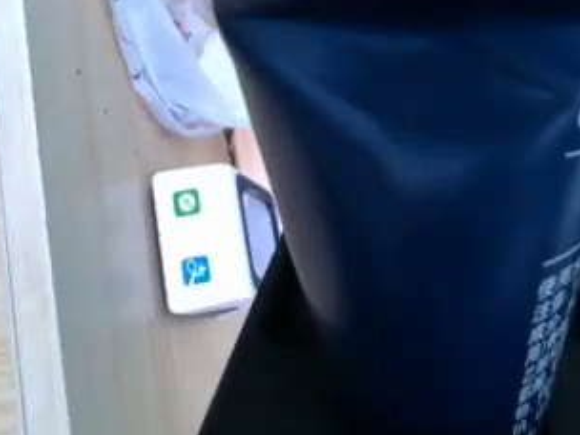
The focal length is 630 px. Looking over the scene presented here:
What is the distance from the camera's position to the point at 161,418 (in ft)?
1.26

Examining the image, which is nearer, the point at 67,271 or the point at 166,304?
the point at 67,271

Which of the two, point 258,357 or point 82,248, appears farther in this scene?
point 82,248

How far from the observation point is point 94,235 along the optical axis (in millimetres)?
342

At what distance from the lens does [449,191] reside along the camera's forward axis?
0.05 metres

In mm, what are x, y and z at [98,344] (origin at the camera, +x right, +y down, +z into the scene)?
(-92, 61, 324)

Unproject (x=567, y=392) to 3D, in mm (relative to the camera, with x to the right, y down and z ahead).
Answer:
(33, 21, 71)

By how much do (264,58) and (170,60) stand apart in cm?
44.7

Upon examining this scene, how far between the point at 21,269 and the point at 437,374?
0.842 ft

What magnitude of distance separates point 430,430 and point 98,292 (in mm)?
290

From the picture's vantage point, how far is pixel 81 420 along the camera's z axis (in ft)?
0.96

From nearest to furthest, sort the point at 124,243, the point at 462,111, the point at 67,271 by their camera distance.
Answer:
the point at 462,111 < the point at 67,271 < the point at 124,243

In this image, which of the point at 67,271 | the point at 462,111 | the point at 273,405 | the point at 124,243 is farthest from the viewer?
the point at 124,243

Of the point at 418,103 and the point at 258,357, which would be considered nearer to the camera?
the point at 418,103

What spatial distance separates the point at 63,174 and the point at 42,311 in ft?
0.24

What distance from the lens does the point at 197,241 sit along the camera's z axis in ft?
1.40

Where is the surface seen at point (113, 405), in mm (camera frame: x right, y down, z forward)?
(-85, 92, 326)

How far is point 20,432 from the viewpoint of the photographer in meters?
0.27

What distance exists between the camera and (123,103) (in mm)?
438

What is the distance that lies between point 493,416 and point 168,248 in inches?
14.79

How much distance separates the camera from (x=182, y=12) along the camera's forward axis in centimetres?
63.1

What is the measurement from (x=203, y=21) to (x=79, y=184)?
346 millimetres

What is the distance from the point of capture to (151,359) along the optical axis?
387 millimetres
